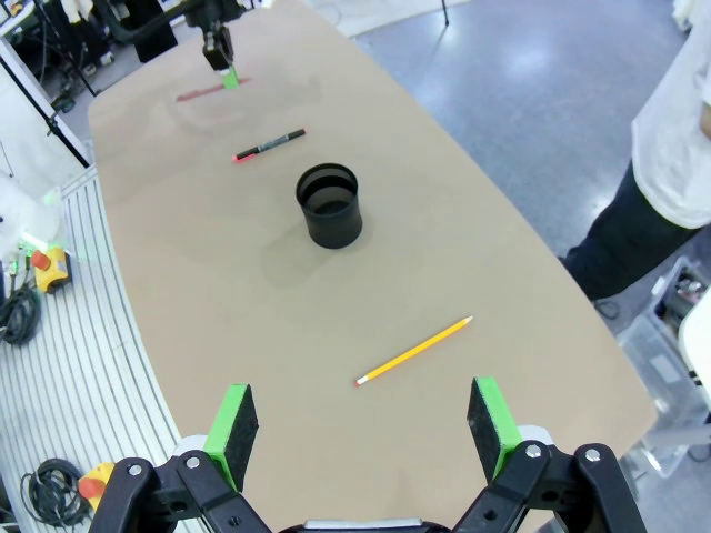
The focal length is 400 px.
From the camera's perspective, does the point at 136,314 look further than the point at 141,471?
Yes

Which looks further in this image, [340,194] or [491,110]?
[491,110]

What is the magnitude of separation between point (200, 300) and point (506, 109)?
1866 millimetres

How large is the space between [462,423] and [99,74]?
10.189 feet

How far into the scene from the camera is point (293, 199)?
2.057ft

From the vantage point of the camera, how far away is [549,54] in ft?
6.683

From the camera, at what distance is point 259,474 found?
0.479 metres

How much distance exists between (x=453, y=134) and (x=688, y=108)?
1410 mm

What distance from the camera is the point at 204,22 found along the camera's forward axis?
1.637 feet

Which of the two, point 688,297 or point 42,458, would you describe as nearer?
point 42,458

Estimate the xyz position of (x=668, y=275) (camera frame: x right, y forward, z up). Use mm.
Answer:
(1278, 1309, 0)

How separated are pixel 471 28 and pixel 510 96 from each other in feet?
2.152

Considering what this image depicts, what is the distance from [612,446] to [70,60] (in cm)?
376.4

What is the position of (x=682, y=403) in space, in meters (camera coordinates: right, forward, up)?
(1.354, 1.222, -0.529)

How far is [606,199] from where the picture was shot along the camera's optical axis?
5.377ft

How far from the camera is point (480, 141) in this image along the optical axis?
5.901ft

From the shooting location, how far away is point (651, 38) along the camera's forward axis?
2.135 metres

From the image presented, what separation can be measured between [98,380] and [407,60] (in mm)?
2134

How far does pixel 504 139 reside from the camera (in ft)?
5.893

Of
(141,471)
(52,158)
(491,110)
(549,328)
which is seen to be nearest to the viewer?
(141,471)

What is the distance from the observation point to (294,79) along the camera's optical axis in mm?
735

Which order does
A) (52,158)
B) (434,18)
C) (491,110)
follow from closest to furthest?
(52,158)
(491,110)
(434,18)

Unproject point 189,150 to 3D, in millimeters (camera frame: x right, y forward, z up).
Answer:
(-310, 687, 234)
